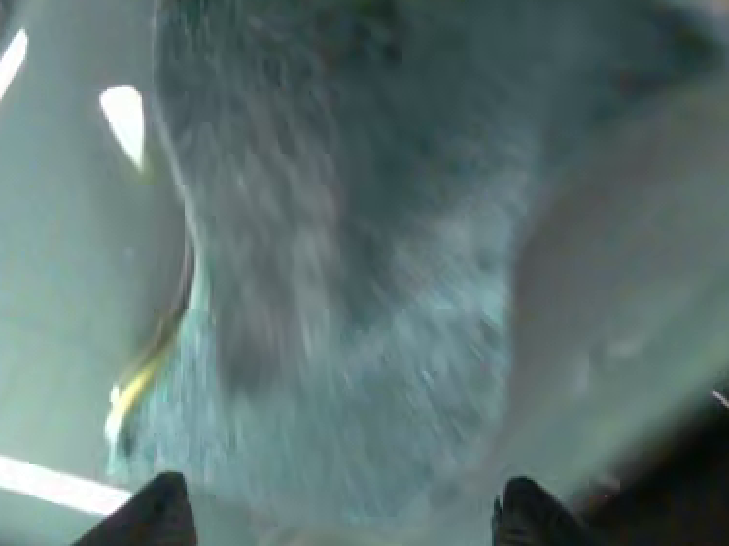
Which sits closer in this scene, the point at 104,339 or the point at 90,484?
the point at 104,339

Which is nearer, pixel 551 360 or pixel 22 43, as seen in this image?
pixel 22 43

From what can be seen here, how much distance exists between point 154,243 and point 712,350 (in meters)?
0.13

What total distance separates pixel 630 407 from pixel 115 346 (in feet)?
0.41

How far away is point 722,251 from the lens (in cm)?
13.5

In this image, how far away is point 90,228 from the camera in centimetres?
11.8

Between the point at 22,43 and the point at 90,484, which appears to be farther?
the point at 90,484

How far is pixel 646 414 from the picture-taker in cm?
16.5

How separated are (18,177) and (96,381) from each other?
50 mm

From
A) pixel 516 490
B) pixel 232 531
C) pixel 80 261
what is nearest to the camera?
pixel 516 490

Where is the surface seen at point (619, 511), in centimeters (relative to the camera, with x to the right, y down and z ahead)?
(7.2, 6.8, 17.9)

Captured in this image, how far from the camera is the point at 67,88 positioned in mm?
103

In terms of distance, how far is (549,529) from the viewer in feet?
0.24

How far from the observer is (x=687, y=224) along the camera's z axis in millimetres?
130

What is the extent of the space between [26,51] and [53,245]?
0.04 meters

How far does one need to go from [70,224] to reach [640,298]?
4.68 inches

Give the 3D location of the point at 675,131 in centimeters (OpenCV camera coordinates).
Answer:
(5.7, -2.6, 11.8)

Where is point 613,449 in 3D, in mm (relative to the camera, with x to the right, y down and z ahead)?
(67, 48, 172)

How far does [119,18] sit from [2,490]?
12.4 cm

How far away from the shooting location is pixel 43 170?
0.362ft

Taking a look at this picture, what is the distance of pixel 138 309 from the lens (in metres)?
0.13

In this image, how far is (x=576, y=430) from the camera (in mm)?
164

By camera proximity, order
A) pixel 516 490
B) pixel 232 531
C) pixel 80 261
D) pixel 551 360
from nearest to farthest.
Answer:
pixel 516 490
pixel 80 261
pixel 551 360
pixel 232 531
